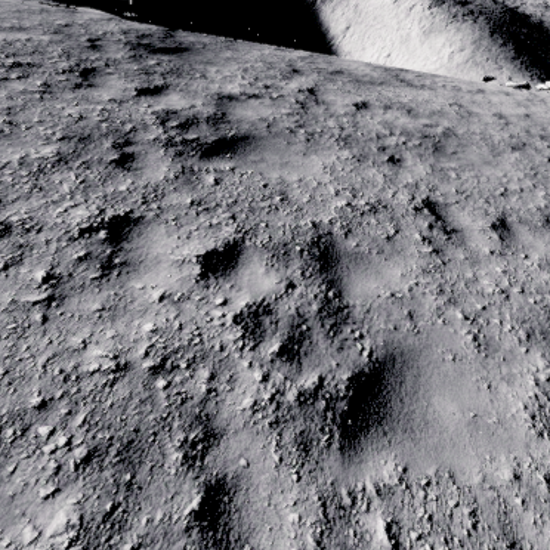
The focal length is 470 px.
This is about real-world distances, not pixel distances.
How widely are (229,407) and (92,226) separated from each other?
2.34 meters

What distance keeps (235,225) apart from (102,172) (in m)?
1.69

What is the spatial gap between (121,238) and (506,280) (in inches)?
171

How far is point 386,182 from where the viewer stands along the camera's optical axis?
678 centimetres

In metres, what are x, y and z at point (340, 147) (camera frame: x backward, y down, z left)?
(-7.39, -2.09, -1.08)

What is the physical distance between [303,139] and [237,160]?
1.47 metres

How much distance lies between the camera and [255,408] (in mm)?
3703

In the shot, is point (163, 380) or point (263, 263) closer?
point (163, 380)

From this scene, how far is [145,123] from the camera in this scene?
664cm

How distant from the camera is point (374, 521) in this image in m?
3.28

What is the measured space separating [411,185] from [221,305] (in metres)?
3.90

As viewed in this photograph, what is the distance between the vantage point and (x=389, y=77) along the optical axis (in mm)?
11899

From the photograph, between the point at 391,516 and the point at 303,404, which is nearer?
the point at 391,516

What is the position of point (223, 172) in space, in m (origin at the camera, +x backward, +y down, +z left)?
(-6.08, -1.35, 0.64)

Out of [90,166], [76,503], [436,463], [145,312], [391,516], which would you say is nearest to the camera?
[76,503]

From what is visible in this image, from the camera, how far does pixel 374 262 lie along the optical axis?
5.28 meters

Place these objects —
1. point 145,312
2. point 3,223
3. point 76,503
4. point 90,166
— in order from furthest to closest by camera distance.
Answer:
point 90,166
point 3,223
point 145,312
point 76,503

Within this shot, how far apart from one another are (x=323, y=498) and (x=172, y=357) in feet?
4.88

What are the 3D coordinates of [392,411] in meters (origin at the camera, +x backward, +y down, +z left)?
(-3.89, 1.05, -0.95)

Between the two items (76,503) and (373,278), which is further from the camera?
(373,278)

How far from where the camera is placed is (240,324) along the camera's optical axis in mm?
4260

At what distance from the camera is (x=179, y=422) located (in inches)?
139

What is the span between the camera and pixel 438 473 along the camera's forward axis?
11.8 feet
